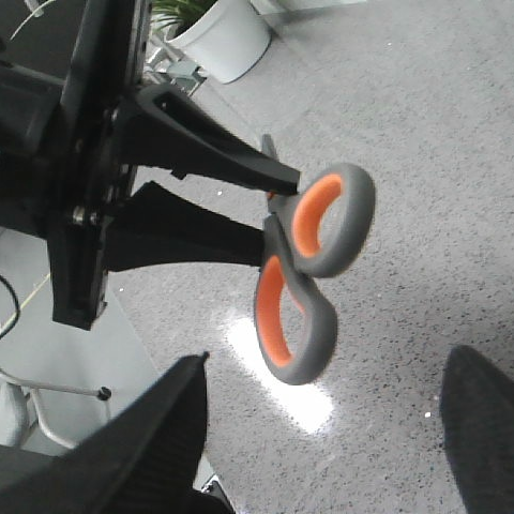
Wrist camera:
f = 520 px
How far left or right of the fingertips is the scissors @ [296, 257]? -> 1.0 cm left.
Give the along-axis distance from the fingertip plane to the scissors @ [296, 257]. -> 6.0 cm.
